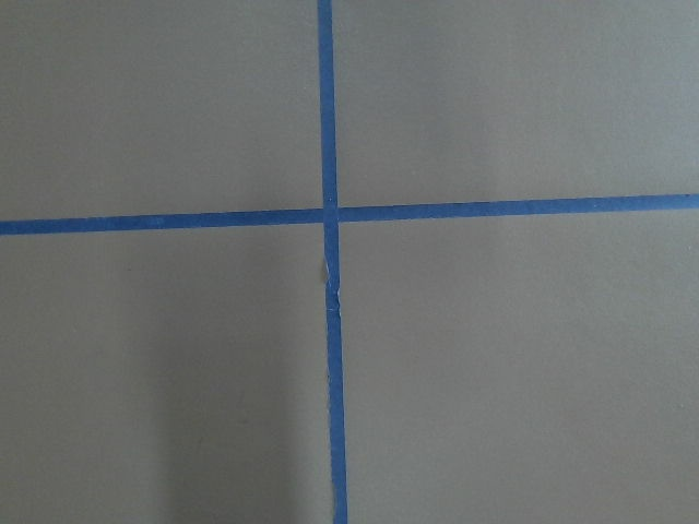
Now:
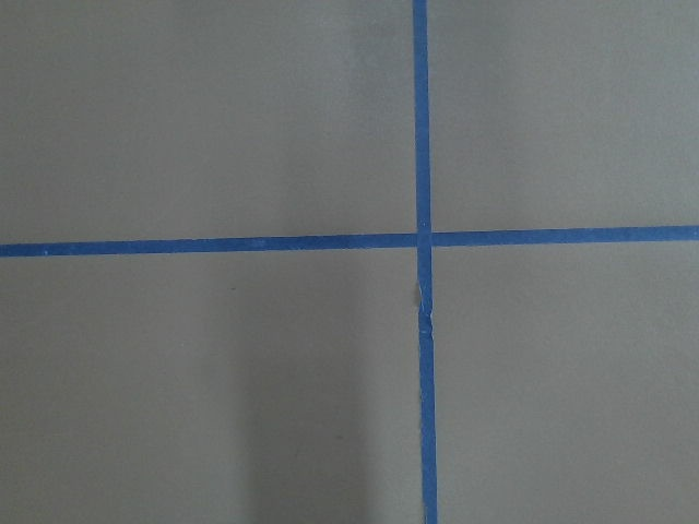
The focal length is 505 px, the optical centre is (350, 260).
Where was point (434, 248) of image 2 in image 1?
[340, 223]
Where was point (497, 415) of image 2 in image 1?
[406, 392]
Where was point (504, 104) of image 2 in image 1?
[409, 76]
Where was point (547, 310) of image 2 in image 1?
[454, 284]
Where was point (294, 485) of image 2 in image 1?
[198, 474]
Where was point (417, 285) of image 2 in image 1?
[324, 262]
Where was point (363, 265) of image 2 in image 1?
[267, 243]
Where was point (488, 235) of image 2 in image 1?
[395, 209]
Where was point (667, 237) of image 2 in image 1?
[569, 209]
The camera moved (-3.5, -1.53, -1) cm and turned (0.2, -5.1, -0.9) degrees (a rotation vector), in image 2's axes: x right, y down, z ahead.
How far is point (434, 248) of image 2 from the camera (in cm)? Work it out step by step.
Same point in image 1: (340, 223)
Lens distortion: small
Corrected for the turn = (340, 223) rotated by (-0.2, 5.1, 0.9) degrees = (386, 225)
Parallax in x = 386 - 434 = -48 px
Pixels from centre = 386 - 350 = 36 px
Depth = (focal length * move right - pixels from centre * move ahead) / parallax = (505 * (-3.5) - 36 * (-1)) / (-48) = (-1767.5 - (-36)) / (-48) = -1731.5 / (-48) = 36.1 cm
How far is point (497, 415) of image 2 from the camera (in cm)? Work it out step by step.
Same point in image 1: (406, 392)
Lens distortion: small
Corrected for the turn = (406, 392) rotated by (-0.2, 5.1, 0.9) degrees = (450, 397)
Parallax in x = 450 - 497 = -47 px
Pixels from centre = 450 - 350 = 100 px
Depth = (focal length * move right - pixels from centre * move ahead) / parallax = (505 * (-3.5) - 100 * (-1)) / (-47) = (-1767.5 - (-100)) / (-47) = -1667.5 / (-47) = 35.5 cm
